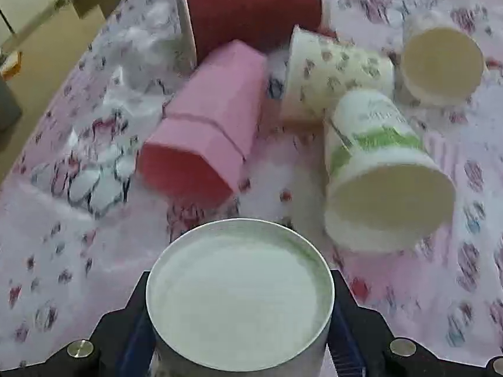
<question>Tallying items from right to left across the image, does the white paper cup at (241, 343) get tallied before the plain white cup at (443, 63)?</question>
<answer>no</answer>
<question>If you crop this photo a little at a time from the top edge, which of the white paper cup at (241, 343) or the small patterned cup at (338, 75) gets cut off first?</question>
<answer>the small patterned cup</answer>
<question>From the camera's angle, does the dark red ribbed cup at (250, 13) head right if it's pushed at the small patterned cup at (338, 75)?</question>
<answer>yes</answer>
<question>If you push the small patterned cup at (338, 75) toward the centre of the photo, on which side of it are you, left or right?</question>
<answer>right</answer>
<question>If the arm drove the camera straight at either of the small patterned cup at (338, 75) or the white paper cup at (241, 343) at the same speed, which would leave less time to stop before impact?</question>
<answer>the white paper cup</answer>
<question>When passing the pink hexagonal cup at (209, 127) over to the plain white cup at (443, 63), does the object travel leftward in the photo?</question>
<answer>no</answer>
